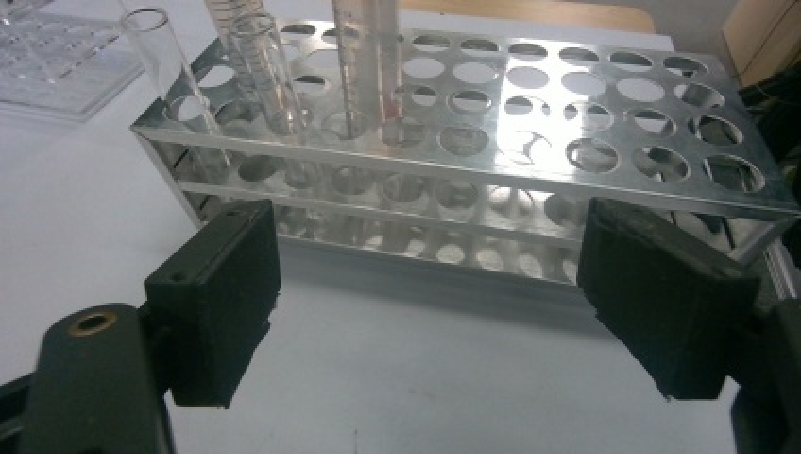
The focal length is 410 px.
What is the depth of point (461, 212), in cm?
17.8
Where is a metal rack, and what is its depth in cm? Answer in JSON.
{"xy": [546, 123], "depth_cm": 16.0}
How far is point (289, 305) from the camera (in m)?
0.20
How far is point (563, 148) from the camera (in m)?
0.15
